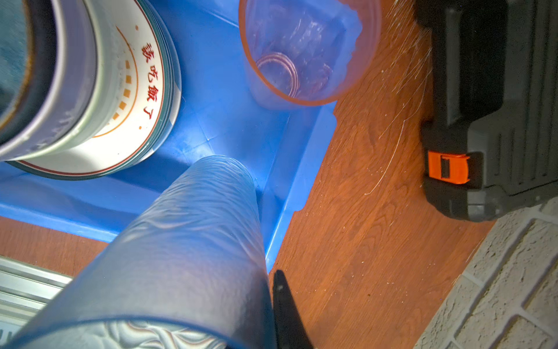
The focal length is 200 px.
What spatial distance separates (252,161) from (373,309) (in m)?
0.338

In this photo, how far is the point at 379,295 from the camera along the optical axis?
34.8 cm

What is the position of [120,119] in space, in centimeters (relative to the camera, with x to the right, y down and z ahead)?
(-15.7, -5.1, 20.9)

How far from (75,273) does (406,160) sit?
0.507 m

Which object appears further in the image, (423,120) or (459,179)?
(423,120)

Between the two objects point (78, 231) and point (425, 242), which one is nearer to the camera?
point (78, 231)

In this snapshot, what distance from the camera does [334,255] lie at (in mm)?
319

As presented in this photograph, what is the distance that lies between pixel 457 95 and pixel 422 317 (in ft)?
1.242

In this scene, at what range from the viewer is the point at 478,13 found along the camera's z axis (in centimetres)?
21.4

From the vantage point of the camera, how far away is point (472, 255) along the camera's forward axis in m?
0.354

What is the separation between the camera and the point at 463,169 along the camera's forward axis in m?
0.238

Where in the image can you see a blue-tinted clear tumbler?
(187, 241)

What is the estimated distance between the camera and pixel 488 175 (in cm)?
22.8

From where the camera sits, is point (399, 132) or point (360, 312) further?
point (360, 312)

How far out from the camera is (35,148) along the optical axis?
0.421ft

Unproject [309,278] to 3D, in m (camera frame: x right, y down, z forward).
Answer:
(0.070, 0.167, 0.322)

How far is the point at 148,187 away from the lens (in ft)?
0.841

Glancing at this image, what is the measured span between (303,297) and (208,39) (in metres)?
0.381

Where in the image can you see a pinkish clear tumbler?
(301,54)
